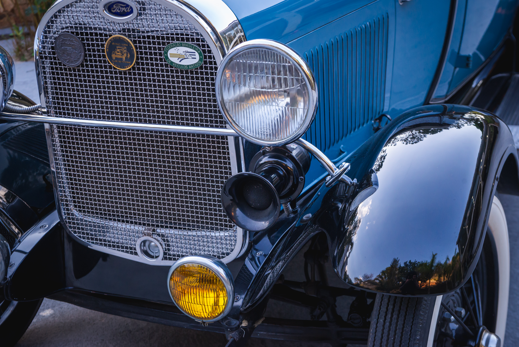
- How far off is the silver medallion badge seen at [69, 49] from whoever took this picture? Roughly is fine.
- 1.6 meters
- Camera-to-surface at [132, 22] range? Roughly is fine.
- 1.5 meters
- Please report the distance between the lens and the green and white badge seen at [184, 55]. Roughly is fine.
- 1.5 meters
